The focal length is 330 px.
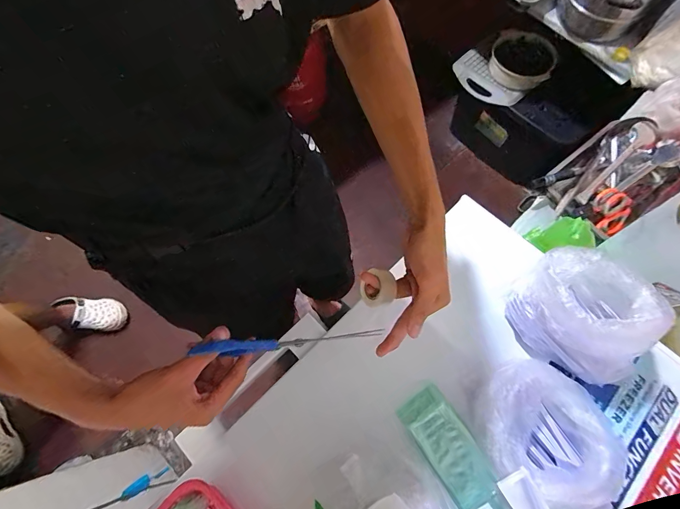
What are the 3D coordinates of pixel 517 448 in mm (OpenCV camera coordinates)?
(220, 241, 399)

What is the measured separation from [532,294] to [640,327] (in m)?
0.118

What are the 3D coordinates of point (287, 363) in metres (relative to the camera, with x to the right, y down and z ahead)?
(-0.083, 0.174, 0.530)

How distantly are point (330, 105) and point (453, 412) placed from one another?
45.5 cm

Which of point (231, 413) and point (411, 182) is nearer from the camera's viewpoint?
point (411, 182)

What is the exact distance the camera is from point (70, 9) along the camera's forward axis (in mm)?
320

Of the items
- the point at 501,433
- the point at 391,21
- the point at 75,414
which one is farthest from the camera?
the point at 501,433

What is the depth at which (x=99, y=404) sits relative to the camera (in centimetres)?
31.8

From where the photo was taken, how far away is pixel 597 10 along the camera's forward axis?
905mm

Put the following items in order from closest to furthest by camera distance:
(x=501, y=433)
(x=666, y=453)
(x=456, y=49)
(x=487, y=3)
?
(x=501, y=433) → (x=666, y=453) → (x=487, y=3) → (x=456, y=49)

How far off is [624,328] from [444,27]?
141.8cm

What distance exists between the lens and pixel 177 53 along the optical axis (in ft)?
1.252

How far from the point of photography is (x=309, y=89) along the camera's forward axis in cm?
44.6

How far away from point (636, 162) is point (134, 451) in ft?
5.125

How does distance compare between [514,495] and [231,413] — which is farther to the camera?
[231,413]

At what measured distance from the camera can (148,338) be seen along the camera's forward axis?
163.8 cm

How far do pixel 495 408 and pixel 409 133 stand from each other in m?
0.351

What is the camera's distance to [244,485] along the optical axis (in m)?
0.445

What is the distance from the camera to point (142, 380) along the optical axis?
1.081 feet

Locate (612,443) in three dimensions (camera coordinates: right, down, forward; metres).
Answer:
(0.324, 0.225, 0.380)

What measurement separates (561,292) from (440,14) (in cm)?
138.7

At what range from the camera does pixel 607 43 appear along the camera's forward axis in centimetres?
92.5
